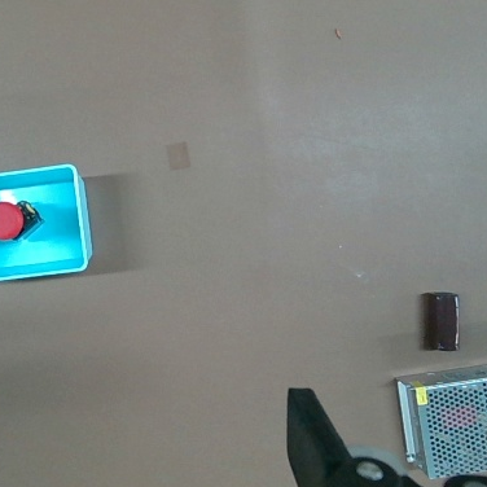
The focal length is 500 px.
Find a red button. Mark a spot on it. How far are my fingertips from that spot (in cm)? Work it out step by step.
Where the fingertips would meet: at (142, 402), depth ≈ 16.4 cm
Red button: at (4, 216), depth ≈ 49.3 cm
Forward = object depth − fingertip depth = 49.3 − 16.4 = 32.9 cm
Right of the fingertips ≈ -15.6 cm
Down from the fingertips ≈ -5.8 cm
Total distance = √(forward² + right² + down²) = √(32.9² + (-15.6)² + (-5.8)²) = 36.9 cm
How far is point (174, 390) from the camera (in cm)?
56.8
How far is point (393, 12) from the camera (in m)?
0.57
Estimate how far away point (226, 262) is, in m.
0.57
